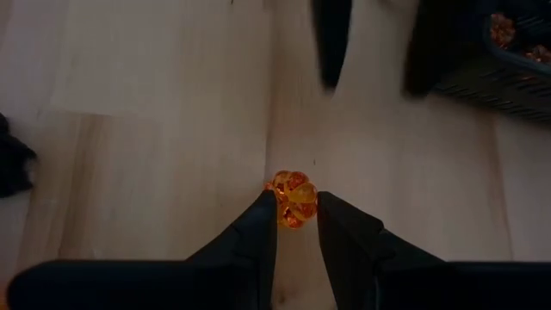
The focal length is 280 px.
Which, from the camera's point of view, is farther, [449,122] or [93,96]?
[449,122]

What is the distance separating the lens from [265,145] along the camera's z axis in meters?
0.134

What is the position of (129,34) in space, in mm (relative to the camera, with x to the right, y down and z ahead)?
(-69, -58, 130)

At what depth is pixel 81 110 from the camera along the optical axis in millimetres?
119

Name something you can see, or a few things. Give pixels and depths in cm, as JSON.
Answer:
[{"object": "tiny orange pumpkin trinket", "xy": [291, 197], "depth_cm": 11.1}]

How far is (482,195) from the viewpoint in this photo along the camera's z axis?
15.6cm

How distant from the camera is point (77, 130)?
117 millimetres

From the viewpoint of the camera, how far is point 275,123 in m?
0.137

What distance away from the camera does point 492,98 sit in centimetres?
14.6

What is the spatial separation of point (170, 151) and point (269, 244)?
70mm

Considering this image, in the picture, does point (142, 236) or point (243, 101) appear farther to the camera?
point (243, 101)

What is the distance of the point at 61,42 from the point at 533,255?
10.40 inches

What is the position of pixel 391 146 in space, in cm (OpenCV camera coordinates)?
(6.1, -0.6, 14.9)

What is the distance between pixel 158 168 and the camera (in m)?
0.121

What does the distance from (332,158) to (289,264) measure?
55 millimetres

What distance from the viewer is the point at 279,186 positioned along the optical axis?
0.114 metres

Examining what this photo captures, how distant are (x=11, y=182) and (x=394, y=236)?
0.133 metres
